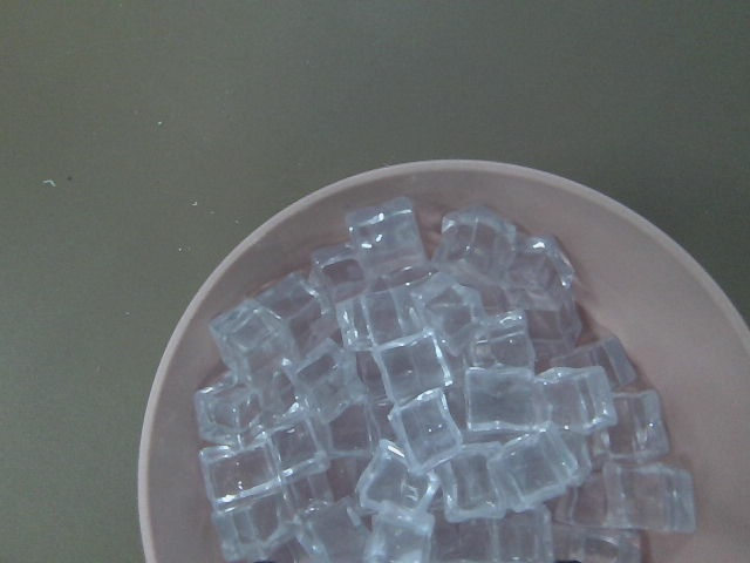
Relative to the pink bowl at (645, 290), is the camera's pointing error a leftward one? Yes.
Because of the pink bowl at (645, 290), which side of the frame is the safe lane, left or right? Left.
